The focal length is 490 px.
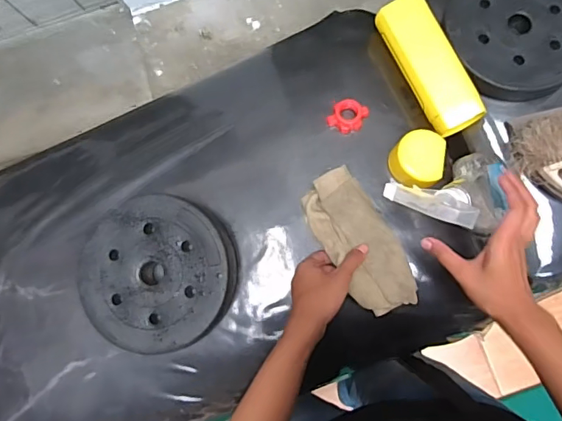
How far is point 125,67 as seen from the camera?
1.349 m

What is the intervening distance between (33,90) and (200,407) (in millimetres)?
1117

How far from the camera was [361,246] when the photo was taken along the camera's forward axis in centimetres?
54.6

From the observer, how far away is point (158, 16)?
131.6cm

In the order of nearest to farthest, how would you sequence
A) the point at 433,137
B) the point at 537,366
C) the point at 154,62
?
the point at 537,366
the point at 433,137
the point at 154,62

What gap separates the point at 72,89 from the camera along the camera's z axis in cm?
137.5

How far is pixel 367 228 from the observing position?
556 millimetres

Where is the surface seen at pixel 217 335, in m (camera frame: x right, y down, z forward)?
(-0.079, 0.157, 0.614)

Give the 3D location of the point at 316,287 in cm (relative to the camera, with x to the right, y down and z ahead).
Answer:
(3.6, 7.9, 50.0)

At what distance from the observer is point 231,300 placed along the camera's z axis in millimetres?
599

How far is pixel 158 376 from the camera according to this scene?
620 millimetres

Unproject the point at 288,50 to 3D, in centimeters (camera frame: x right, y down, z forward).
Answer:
(1.1, -21.5, 65.7)

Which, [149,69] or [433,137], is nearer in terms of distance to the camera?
[433,137]

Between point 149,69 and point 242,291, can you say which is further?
point 149,69

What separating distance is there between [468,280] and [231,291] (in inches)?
10.73

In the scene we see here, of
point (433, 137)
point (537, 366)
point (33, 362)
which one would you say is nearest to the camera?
point (537, 366)

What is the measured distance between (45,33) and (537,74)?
134.2cm

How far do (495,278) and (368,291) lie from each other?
0.445 feet

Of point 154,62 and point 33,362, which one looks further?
point 154,62

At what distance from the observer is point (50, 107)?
1.380m

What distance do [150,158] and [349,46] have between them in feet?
1.009

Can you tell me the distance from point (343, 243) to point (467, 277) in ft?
0.461

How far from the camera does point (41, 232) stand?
65.6 centimetres
